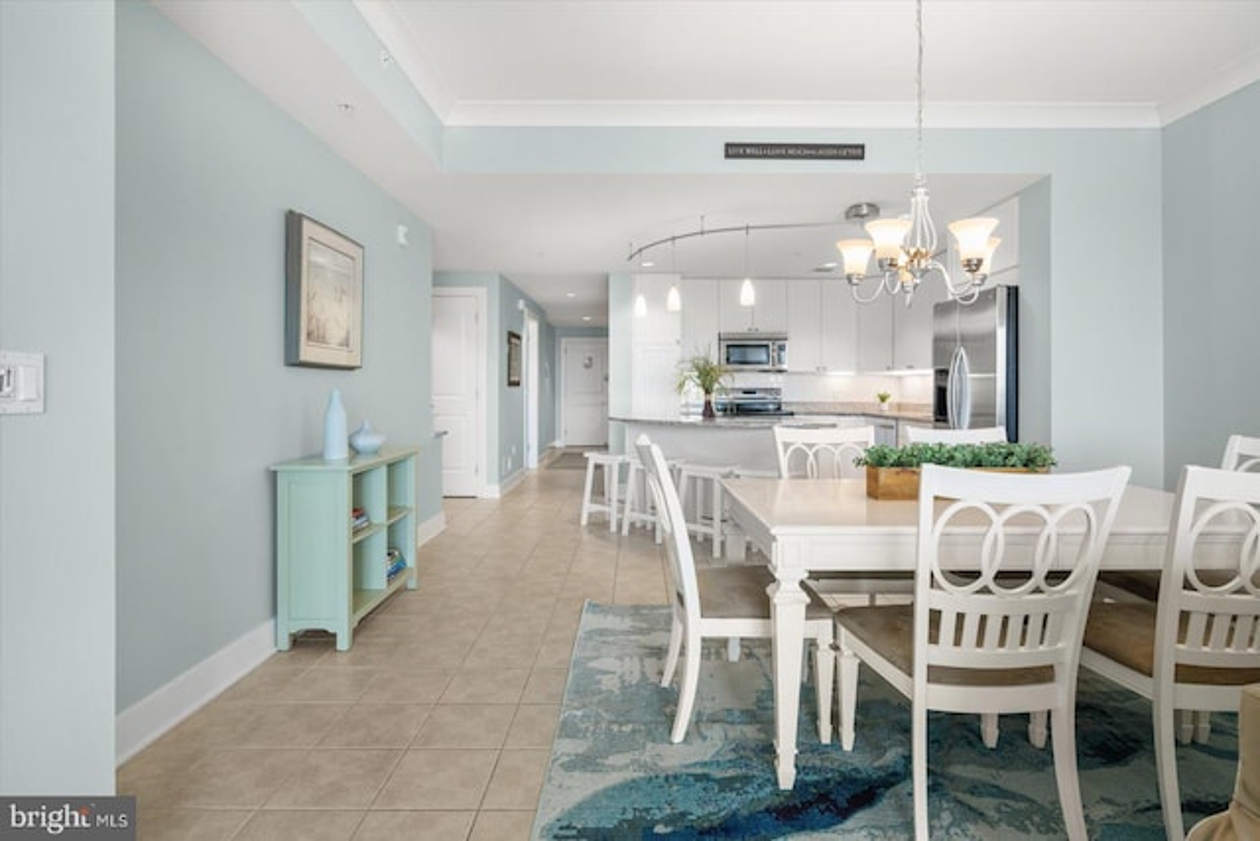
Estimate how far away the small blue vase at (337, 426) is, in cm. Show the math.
Opposite edges: (336, 389), (335, 462)
Real size: about 31.2 cm
Size in pixels = sqrt((336 - 335)^2 + (462 - 389)^2) = 73 px
Focal length: about 660 px
Depth = focal length * real size / size in pixels = 660 * 31.2 / 73 = 282.1 cm
